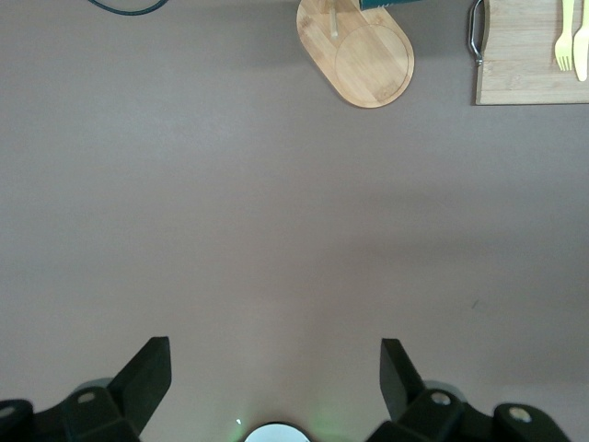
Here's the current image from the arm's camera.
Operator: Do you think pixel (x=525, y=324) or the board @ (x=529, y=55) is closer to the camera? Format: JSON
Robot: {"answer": "board @ (x=529, y=55)"}
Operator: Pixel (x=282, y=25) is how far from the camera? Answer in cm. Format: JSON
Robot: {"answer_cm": 57.6}
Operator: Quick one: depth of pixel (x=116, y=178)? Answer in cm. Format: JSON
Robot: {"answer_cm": 62.7}
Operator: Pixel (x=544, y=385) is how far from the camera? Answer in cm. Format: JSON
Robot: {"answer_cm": 69.6}
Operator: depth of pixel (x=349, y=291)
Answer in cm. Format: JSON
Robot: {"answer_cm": 66.3}
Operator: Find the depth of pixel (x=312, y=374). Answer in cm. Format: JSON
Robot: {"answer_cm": 69.7}
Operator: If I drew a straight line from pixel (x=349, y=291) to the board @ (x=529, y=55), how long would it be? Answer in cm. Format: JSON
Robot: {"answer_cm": 49.0}
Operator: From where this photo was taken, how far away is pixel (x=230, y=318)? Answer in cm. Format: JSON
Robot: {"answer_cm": 67.6}
